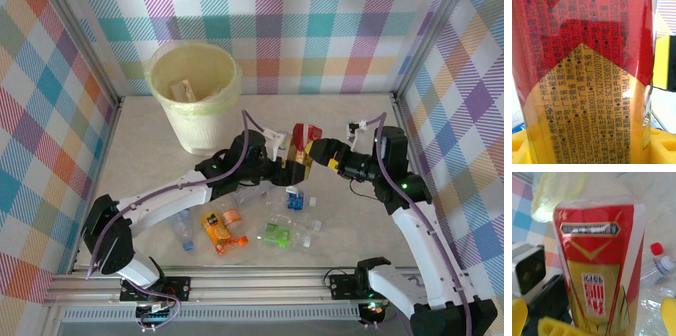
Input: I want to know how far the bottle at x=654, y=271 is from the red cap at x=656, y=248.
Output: 0.056 m
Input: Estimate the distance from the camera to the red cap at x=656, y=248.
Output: 0.338 m
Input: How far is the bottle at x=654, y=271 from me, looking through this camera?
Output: 0.328 m
